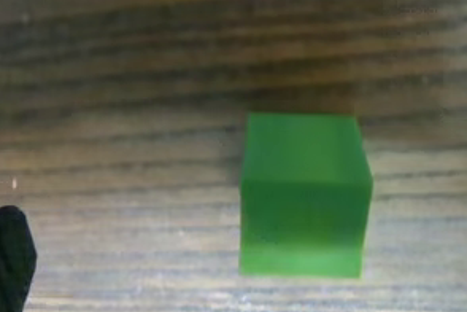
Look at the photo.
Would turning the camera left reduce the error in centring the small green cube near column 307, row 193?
no
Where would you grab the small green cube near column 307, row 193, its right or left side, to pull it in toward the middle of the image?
left
